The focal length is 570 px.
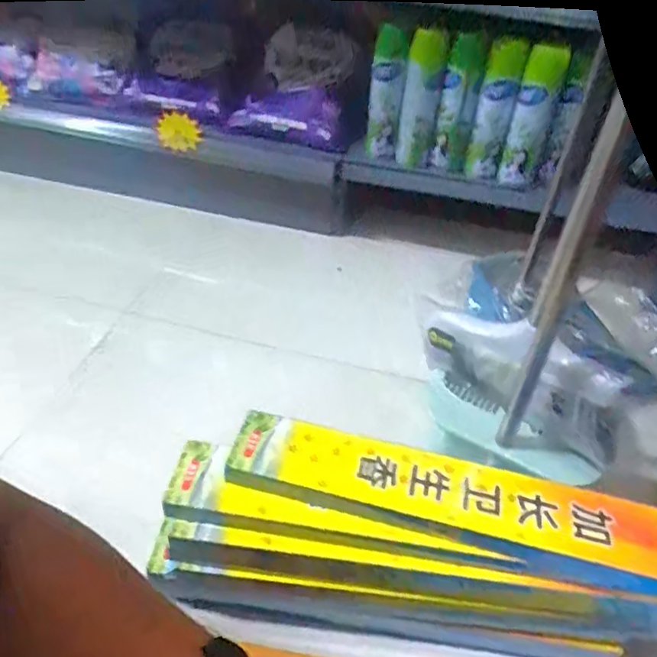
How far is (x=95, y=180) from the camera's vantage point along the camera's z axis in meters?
1.345

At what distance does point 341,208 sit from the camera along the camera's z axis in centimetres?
119.2

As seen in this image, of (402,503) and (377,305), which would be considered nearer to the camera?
(402,503)

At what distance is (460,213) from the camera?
111.8cm

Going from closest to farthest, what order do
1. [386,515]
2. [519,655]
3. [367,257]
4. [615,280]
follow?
[386,515]
[519,655]
[615,280]
[367,257]

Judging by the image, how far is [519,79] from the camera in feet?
3.037

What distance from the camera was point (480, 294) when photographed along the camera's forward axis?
0.920m

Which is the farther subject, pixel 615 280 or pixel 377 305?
pixel 377 305

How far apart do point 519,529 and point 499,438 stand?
0.202 metres

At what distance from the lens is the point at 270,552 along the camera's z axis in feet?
1.806

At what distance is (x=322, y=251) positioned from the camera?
121.4cm

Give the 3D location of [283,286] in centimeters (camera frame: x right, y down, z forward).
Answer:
(-10.0, -9.5, 126.6)

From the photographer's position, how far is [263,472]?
21.38 inches

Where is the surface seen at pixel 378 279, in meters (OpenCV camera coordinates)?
(0.112, -0.108, 1.263)

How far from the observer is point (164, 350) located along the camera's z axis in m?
1.099

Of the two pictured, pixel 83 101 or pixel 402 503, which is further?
pixel 83 101

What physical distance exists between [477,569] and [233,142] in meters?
0.925

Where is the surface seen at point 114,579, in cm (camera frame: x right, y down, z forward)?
(-12.8, 15.0, 33.8)

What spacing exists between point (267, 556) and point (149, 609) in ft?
0.748

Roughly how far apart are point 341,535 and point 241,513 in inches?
3.82

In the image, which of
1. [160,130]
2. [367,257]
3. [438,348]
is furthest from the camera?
[367,257]

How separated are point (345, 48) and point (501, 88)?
388 millimetres

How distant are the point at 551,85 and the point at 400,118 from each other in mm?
252
